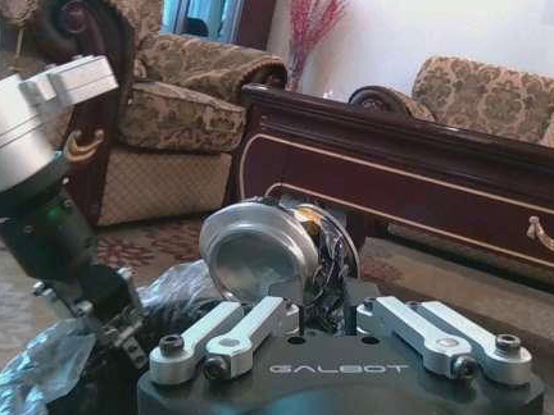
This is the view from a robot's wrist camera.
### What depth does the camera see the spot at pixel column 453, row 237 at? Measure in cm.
94.9

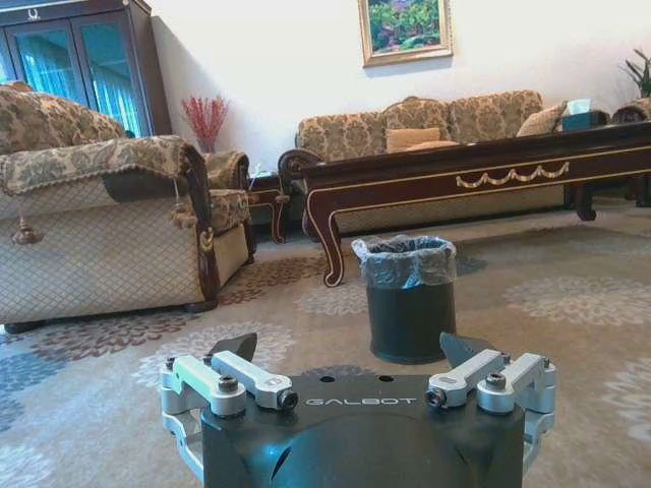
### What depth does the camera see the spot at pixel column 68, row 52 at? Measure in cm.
318.4

